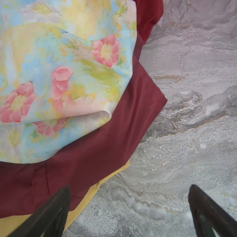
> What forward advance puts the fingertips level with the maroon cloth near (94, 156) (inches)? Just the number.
3.2
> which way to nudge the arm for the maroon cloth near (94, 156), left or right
left
